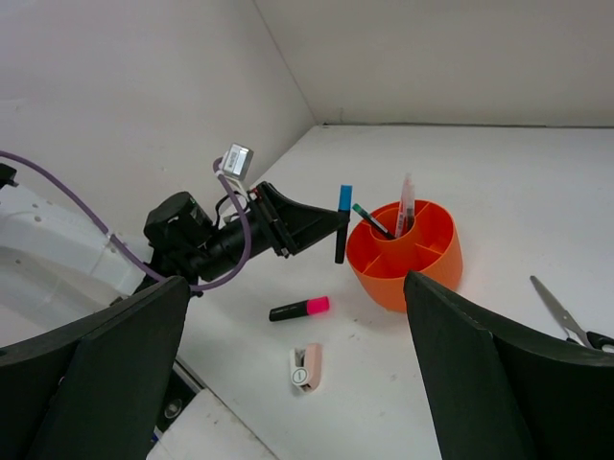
For alignment with the orange organiser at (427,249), the direction of travel is right.
Straight-line range from the fingertips to the blue-capped marker: 36 cm.
Depth-wise, along the approach, the orange organiser lies in front of the fingers by 20 cm.
